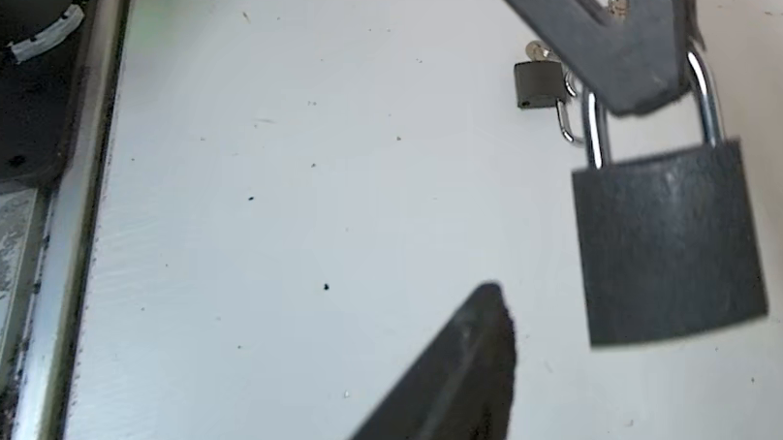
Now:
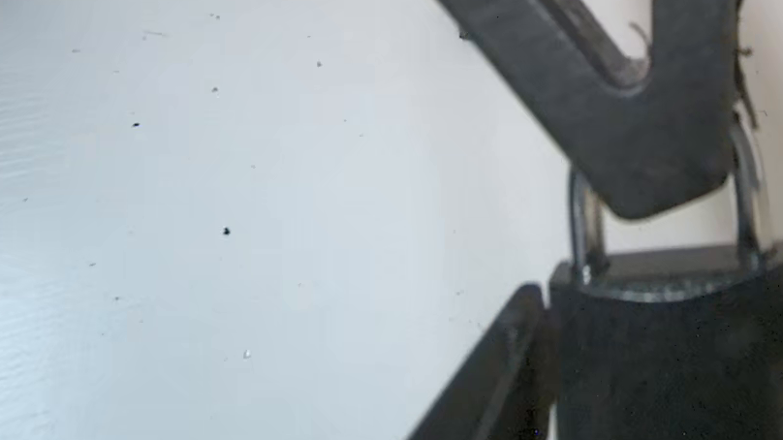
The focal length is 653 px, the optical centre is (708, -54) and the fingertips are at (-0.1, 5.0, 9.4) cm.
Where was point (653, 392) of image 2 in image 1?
[645, 233]
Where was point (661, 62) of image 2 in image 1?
[632, 5]
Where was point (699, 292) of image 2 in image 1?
[672, 161]
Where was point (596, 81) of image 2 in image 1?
[592, 23]
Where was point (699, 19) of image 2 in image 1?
out of view
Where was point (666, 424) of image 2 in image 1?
[655, 254]
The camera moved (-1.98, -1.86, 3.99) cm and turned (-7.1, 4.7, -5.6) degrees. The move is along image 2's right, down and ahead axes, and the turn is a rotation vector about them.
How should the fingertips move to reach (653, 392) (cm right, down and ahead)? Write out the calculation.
Same point in image 1: (645, 233)
Lens distortion: small
Without the rotation = (645, 233) rotated by (7.1, -4.7, 5.6) degrees = (571, 134)
Parallax in y = 134 - 392 = -258 px
Pixels from centre = 134 - (-54) = 188 px
Depth = (focal length × move down - pixels from centre × move ahead) / parallax = (653 × (-1.86) - 188 × 3.99) / (-258) = (-1214.58 - 750.12) / (-258) = -1964.7 / (-258) = 7.6 cm
Right of the camera ≈ -0.6 cm
Down from the camera ≈ 4.9 cm
From the fingertips = (right, down, depth) - fingertips = (-0.6, 4.9, 7.6) - (-0.1, 5.0, 9.4) = (-0.5, -0.1, -1.8) cm
Between the fingers? yes
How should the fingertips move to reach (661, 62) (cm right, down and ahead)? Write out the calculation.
Same point in image 1: (632, 5)
Lens distortion: small
Without the rotation = (632, 5) rotated by (7.1, -4.7, 5.6) degrees = (576, -86)
Parallax in y = -86 - 62 = -148 px
Pixels from centre = -86 - (-54) = -32 px
Depth = (focal length × move down - pixels from centre × move ahead) / parallax = (653 × (-1.86) - (-32) × 3.99) / (-148) = (-1214.58 - (-127.68)) / (-148) = -1086.9 / (-148) = 7.3 cm
Right of the camera = (x - centre x) × depth / focal length = (661 - 708) × 7.3 / 653 = -0.5 cm
Down from the camera = (y - centre y) × depth / focal length = (62 - (-54)) × 7.3 / 653 = 1.3 cm
From the fingertips = (right, down, depth) - fingertips = (-0.5, 1.3, 7.3) - (-0.1, 5.0, 9.4) = (-0.4, -3.7, -2.1) cm
Between the fingers? no
